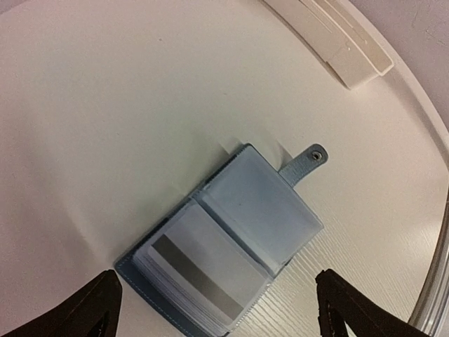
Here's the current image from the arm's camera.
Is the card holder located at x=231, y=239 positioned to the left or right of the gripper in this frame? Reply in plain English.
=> Right, that's it.
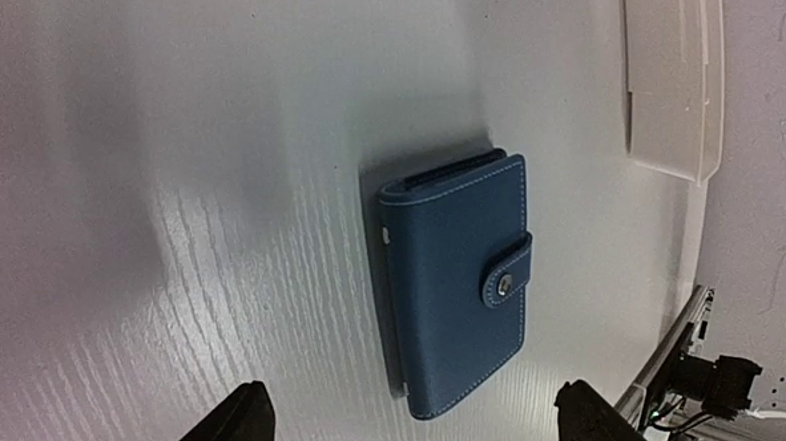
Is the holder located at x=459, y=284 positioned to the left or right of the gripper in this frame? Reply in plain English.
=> Right, that's it.
